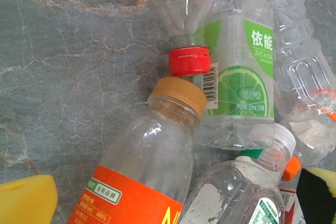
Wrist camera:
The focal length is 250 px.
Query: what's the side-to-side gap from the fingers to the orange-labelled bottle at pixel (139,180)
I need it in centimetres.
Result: 1.9 centimetres to the left
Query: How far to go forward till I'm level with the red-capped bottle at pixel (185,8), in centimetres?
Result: Around 11.2 centimetres
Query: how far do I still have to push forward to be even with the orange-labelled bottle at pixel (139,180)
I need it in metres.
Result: Around 0.025 metres
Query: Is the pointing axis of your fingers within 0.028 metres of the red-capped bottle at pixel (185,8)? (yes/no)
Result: No
